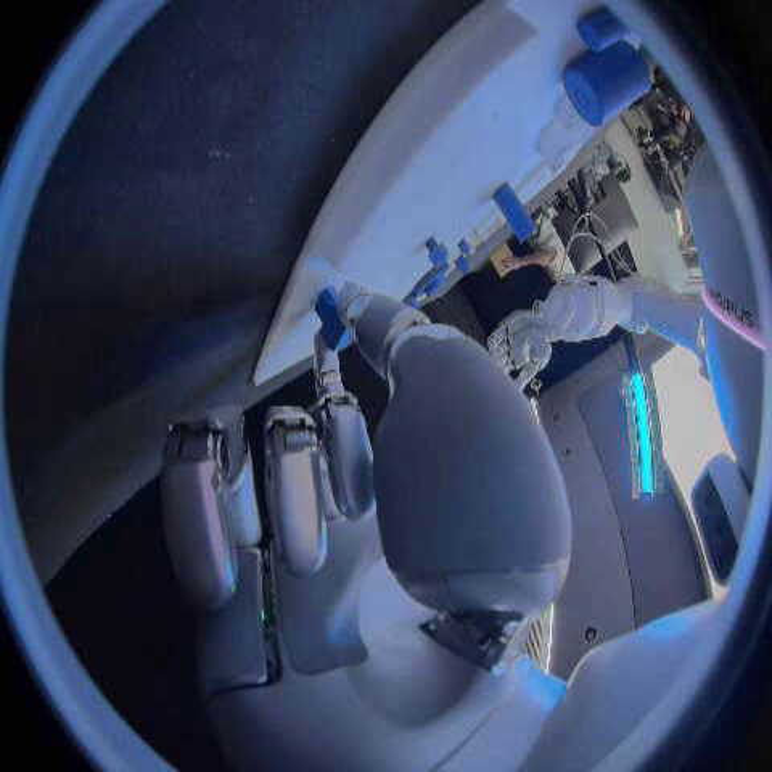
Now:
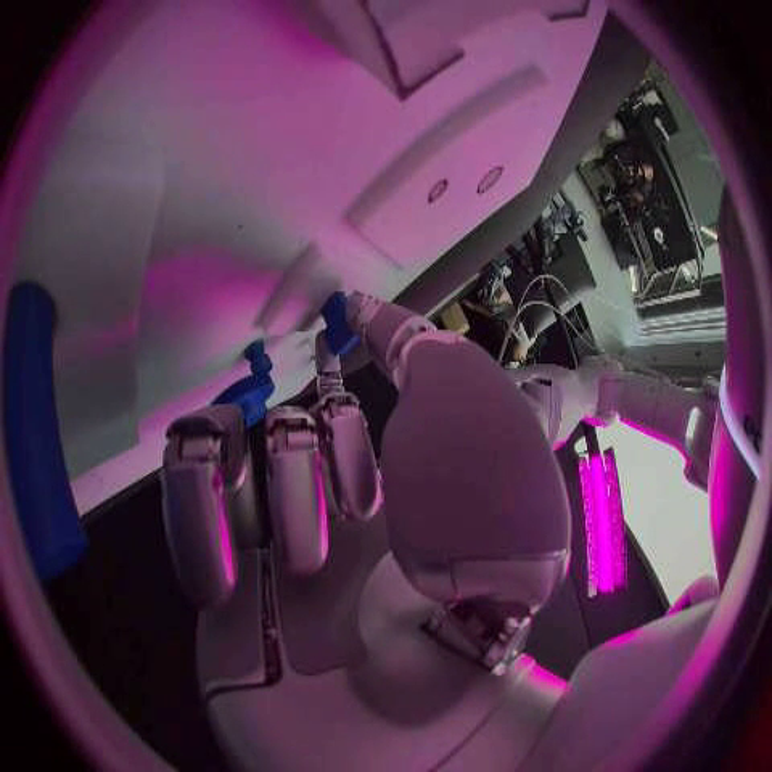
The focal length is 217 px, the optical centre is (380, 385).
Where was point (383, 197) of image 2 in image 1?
[527, 182]
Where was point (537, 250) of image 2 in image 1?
[580, 191]
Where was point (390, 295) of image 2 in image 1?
[499, 224]
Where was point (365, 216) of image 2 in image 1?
[520, 189]
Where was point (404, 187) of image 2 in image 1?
[533, 179]
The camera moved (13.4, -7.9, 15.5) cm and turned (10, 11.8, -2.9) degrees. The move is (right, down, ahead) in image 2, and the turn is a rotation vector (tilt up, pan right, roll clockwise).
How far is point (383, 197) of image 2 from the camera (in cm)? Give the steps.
Same point in image 1: (527, 182)
Lens distortion: too large to triangulate
Estimated depth ≈ 7.9 cm
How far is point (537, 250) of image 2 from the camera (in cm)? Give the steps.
Same point in image 1: (580, 191)
Lens distortion: too large to triangulate
Estimated depth ≈ 48.9 cm
